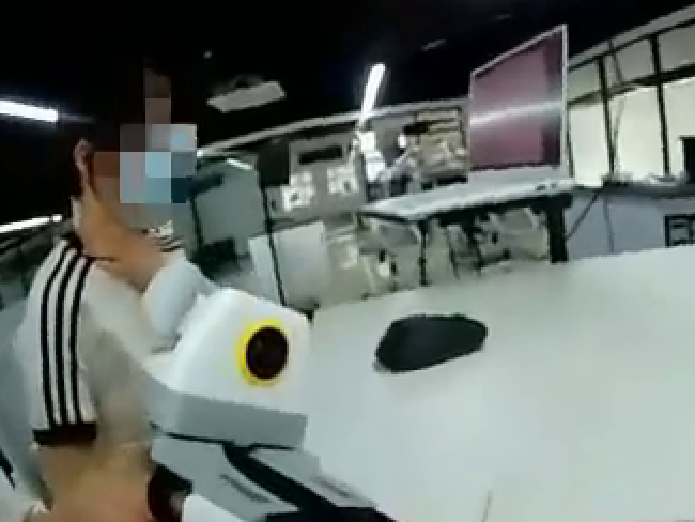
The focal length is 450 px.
[request] Find the depth of the monitor near (516,101).
[reply] 70.8 cm
[request] Depth comparison between the surface at (323,336) and the seal strip near (486,520): which is farther?
[reply] The surface at (323,336)
[request] I need to know which is nearer the camera, the surface at (452,110) or the surface at (661,431).
[reply] The surface at (661,431)
[request] How far away does the surface at (426,441) sit from the point where this was shot?
[reply] 26.0 cm
[request] Say how far the seal strip near (486,520) is from the monitor near (516,101).
[reply] 69.7 cm
[request] Tell me: the surface at (309,187) or the surface at (546,313), which is nearer the camera?
[reply] The surface at (546,313)
[request] Tell me how far into the scene the surface at (550,300) sits, measured from the camera.
[reply] 49.3 cm
